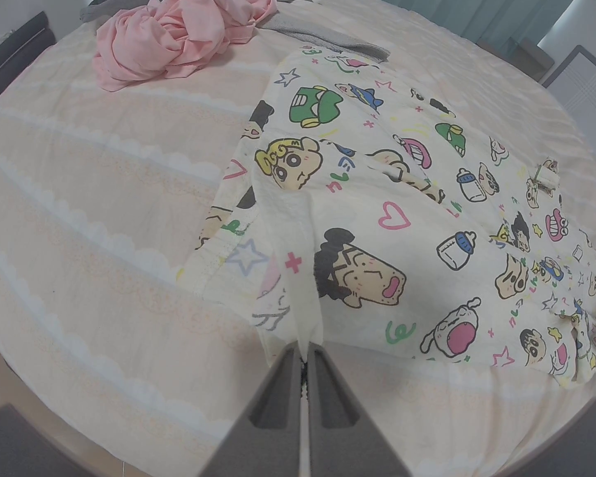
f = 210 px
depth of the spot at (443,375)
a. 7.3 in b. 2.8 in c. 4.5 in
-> c
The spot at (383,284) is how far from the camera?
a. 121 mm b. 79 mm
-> a
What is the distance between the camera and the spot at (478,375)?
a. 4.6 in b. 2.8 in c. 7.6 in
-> a
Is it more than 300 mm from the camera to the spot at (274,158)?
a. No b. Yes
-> a
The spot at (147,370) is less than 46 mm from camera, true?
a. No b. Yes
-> a
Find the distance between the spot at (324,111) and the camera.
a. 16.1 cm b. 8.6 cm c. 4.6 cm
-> a
